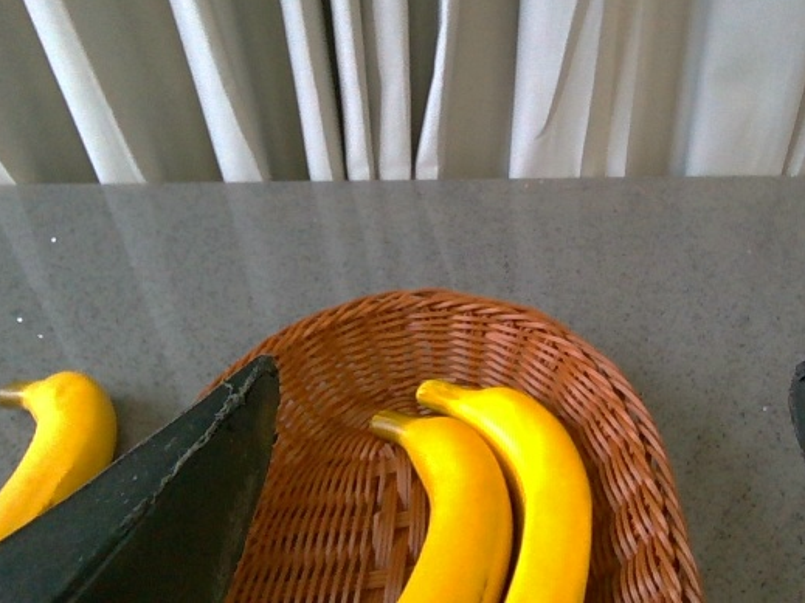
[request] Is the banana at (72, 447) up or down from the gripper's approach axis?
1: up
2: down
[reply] 2
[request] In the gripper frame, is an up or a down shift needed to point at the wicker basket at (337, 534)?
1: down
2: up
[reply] 1
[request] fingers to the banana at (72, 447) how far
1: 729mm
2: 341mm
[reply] 2
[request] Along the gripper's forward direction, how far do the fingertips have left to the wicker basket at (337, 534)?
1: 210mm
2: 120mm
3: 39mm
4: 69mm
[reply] 2
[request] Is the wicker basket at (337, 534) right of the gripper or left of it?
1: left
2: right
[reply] 1
